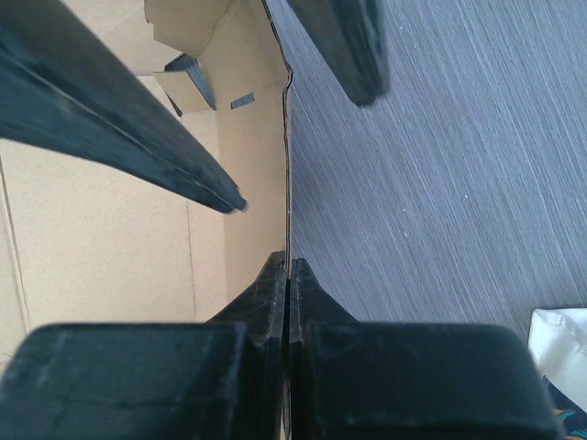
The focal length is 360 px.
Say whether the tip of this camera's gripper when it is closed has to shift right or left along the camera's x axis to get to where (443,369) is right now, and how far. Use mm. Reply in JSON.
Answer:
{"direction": "right", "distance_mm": 16}

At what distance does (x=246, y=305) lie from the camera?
0.298ft

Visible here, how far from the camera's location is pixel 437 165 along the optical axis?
1.014 feet

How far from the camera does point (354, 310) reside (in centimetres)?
31.1

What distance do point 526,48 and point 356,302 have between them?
0.875 feet

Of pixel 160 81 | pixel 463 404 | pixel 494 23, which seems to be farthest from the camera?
pixel 494 23

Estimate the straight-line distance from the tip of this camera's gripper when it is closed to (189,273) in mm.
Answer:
170

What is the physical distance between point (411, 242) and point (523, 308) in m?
0.126

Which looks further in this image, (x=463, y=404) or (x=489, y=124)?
(x=489, y=124)

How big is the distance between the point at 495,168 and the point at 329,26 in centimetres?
28.9

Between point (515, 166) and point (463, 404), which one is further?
point (515, 166)

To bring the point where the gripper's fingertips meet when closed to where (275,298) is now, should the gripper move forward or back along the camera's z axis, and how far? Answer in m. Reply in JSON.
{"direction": "back", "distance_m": 0.053}

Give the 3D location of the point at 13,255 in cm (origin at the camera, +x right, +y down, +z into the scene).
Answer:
(-22.2, 2.8, 28.0)

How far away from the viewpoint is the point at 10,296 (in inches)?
11.12

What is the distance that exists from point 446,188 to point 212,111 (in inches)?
8.12

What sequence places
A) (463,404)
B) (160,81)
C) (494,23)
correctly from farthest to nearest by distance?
1. (494,23)
2. (160,81)
3. (463,404)

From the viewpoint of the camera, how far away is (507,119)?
31.2 cm

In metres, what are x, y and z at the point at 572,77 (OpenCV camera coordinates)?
(0.246, -0.126, 0.315)

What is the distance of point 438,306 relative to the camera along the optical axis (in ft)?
1.046

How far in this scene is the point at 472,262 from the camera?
31.9 centimetres

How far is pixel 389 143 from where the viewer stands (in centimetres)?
30.4

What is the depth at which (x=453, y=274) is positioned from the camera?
31.8 cm

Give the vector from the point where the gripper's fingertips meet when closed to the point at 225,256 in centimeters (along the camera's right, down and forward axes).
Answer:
(-5.5, 1.2, 14.6)

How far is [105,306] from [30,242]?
0.076 metres

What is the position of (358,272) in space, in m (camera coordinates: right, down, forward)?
(0.054, 0.046, 0.309)

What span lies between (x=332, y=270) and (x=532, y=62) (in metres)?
0.252

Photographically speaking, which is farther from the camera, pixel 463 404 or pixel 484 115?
pixel 484 115
